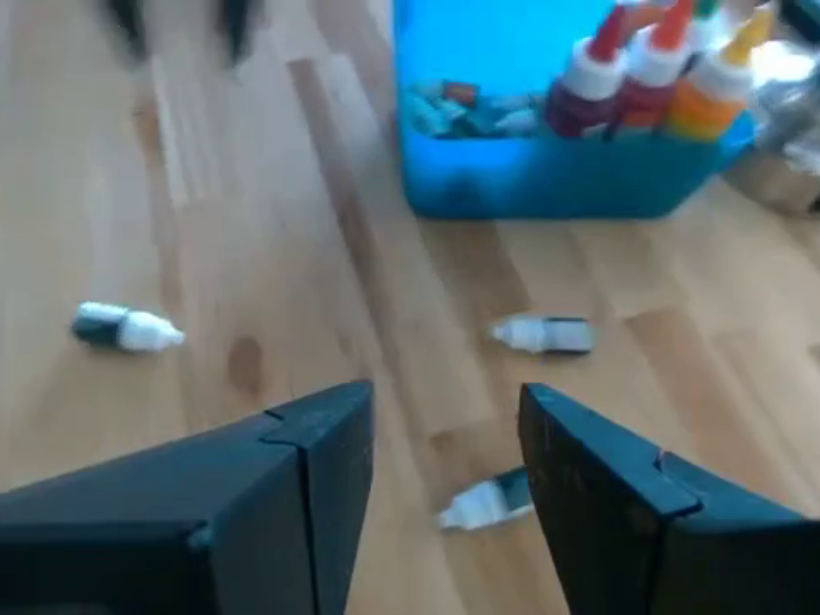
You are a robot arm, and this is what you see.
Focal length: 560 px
Query: How far must you still advance to be level with the loose bottle? In cm, please.
Result: About 9.6 cm
Query: Does aligning the hand with the loose bottle involve moving right? Write 1 for yes and 0 for no.
Result: 1
Query: What's the vertical misalignment between the gripper heading and the loose bottle, seen in the wrist cam? In cm, please.
Result: Down by 10.3 cm
